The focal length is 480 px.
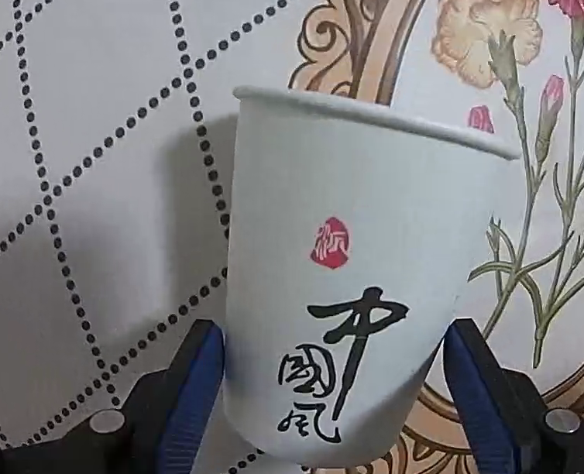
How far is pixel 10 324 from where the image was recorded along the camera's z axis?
0.495ft

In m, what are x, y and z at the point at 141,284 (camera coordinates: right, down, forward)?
(-0.051, 0.016, 0.154)

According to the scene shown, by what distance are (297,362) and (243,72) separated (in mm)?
96

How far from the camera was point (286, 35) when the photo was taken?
0.148 metres

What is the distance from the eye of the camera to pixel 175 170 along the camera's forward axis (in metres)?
0.151

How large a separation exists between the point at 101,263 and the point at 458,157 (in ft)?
0.391

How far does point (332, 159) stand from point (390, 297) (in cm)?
3.0

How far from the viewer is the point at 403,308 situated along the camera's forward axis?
0.096 meters

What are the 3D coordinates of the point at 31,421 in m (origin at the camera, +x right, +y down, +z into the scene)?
(-0.102, 0.073, 0.156)

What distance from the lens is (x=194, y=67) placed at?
147 millimetres

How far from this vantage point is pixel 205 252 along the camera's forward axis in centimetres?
15.5

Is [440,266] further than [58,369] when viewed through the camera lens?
No

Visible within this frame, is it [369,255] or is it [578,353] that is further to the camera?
[578,353]

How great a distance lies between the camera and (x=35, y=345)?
0.501 feet

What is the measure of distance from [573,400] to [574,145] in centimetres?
11.3

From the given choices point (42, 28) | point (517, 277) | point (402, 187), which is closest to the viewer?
point (402, 187)

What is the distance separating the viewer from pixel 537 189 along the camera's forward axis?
0.538 feet

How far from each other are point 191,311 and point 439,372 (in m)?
0.093

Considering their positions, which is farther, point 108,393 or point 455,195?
point 108,393

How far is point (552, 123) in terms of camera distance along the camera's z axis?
0.161 metres

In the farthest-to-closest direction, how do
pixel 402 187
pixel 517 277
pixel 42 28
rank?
pixel 517 277
pixel 42 28
pixel 402 187

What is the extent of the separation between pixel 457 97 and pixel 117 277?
133mm

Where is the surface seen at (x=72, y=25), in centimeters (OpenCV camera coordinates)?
(-7.8, -7.1, 14.1)
